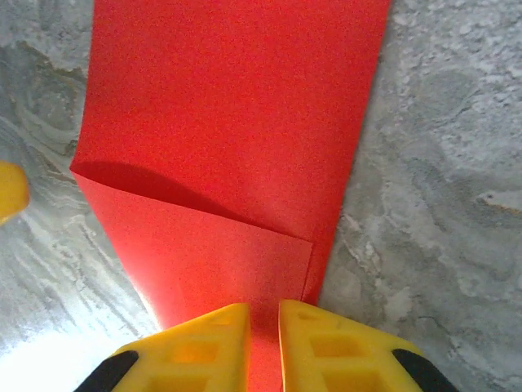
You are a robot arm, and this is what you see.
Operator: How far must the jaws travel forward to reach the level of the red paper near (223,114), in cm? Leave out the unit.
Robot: 2.6
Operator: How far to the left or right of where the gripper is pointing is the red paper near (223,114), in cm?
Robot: left: 1.2
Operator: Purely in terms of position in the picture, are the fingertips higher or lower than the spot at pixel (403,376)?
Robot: higher
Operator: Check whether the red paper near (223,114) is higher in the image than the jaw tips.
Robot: yes
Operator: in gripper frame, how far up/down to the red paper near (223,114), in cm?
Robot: up: 5.3
